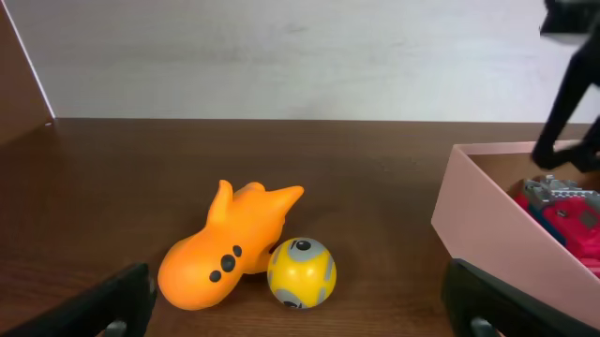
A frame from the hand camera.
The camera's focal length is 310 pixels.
In 3D, how far are the fingertips from the orange toy located at x=230, y=247? Tell me briefly.
Straight-line range from the fingertips to the orange toy located at x=230, y=247: 17.4 cm.
With 6 cm more along my pointing direction, would I still be short of the yellow ball located at x=300, y=272? (Y/N)
Y
